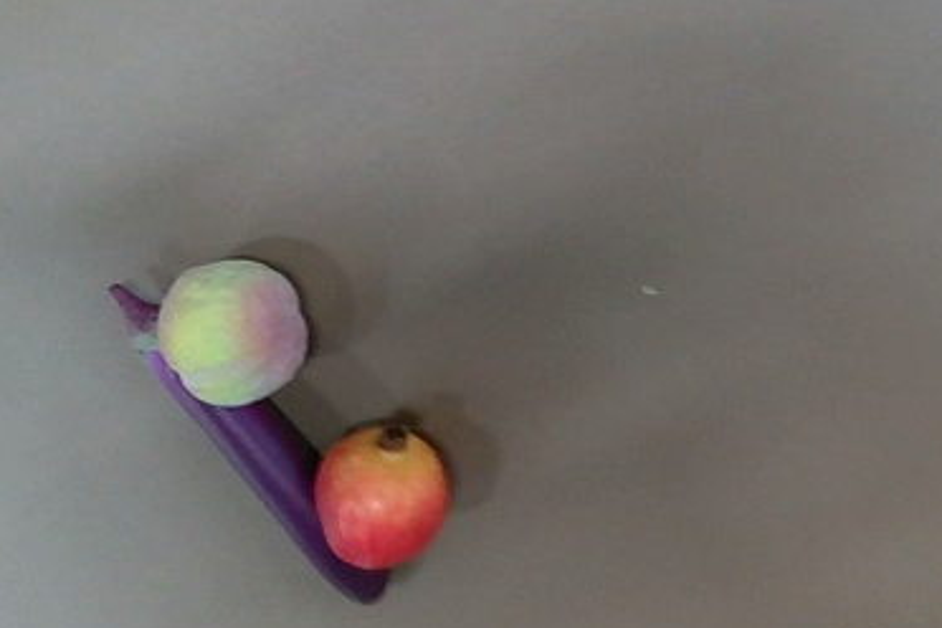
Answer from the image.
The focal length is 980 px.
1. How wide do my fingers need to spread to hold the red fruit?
7.2cm.
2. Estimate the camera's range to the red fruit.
54.5cm.
